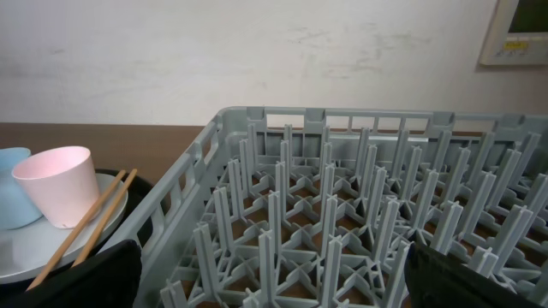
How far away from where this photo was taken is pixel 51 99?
0.665 meters

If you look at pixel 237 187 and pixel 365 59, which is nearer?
pixel 237 187

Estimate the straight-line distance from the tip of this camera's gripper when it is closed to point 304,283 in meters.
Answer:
0.190

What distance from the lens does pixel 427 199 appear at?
0.991 feet

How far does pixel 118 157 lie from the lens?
0.525m

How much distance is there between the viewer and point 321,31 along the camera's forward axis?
53.1 centimetres

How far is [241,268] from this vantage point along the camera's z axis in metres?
0.270

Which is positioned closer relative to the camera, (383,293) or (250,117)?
(383,293)

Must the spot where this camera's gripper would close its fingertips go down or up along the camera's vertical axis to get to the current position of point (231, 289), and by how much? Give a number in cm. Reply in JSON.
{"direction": "down", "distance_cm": 9.4}

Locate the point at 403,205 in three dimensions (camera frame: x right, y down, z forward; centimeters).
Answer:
(17.0, 6.8, 35.7)

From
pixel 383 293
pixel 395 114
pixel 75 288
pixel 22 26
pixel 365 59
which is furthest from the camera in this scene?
pixel 22 26

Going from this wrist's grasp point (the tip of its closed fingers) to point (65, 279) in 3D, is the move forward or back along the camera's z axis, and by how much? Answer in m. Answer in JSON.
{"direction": "back", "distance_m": 0.030}

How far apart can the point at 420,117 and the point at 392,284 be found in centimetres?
28.4

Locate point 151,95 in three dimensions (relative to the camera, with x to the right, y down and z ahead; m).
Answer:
(-0.273, -0.132, 0.632)

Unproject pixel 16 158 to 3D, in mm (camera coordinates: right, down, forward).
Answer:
(-324, 7, 350)

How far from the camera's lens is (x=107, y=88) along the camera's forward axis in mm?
636

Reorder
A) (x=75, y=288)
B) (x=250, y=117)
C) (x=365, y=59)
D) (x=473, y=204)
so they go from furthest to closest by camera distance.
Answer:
(x=365, y=59), (x=250, y=117), (x=473, y=204), (x=75, y=288)

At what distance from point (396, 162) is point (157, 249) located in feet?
1.119

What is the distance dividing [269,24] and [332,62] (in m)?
0.145

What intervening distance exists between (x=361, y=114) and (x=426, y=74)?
232 mm

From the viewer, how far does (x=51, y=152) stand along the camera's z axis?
349 mm

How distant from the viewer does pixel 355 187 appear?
0.403 meters

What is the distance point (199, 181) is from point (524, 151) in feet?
1.377

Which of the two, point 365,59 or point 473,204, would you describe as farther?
point 365,59

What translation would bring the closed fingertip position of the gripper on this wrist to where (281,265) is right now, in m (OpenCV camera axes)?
(0.010, 0.078, 0.184)

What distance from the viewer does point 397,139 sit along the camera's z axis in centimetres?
40.6

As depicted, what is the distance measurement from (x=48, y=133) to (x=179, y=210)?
22.05 inches
